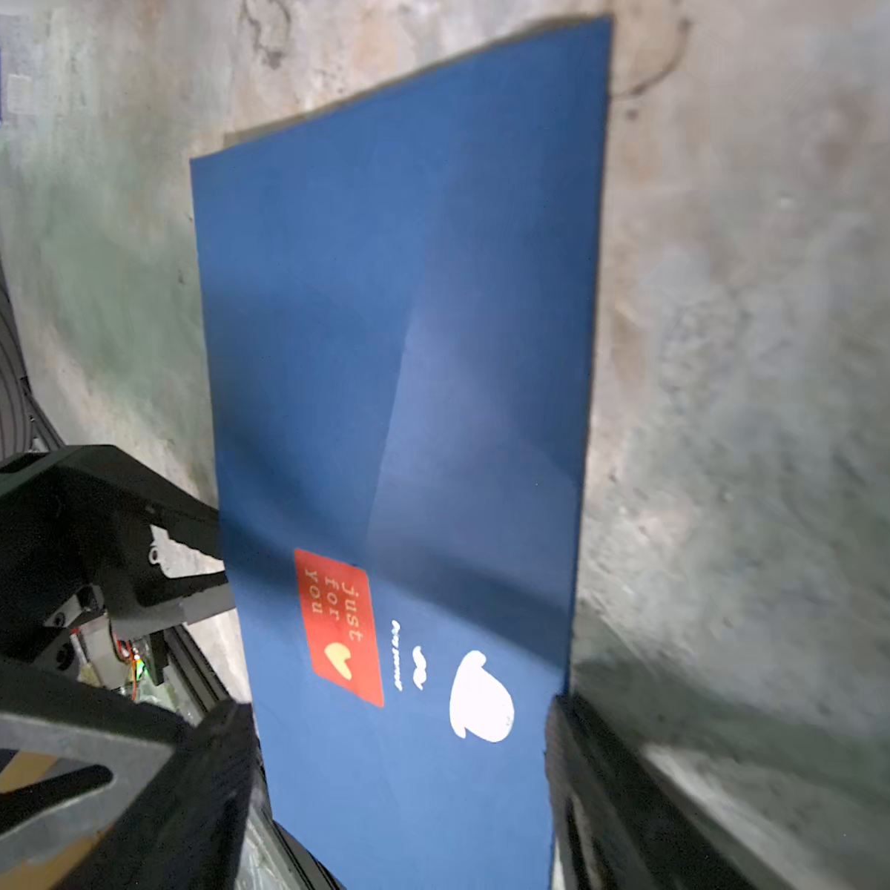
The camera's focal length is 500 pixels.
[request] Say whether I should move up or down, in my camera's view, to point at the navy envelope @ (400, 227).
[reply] up
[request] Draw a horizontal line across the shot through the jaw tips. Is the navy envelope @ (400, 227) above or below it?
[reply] above
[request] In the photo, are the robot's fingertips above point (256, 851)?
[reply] yes
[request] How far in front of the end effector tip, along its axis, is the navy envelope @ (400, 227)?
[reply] about 3.3 cm
